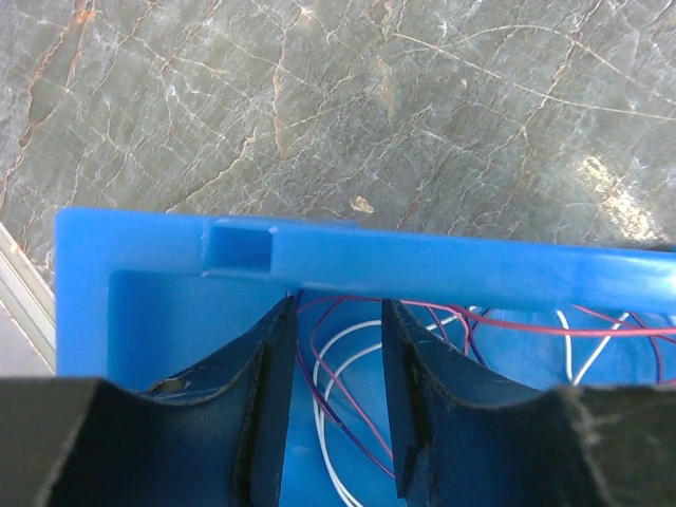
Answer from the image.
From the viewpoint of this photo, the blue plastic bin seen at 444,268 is 2.6 inches away.
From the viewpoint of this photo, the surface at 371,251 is 2.7 inches away.
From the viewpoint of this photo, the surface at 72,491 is 1.3 inches away.
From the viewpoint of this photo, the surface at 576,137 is 6.4 inches away.
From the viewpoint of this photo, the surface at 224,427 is 2.6 inches away.
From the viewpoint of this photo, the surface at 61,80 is 7.7 inches away.
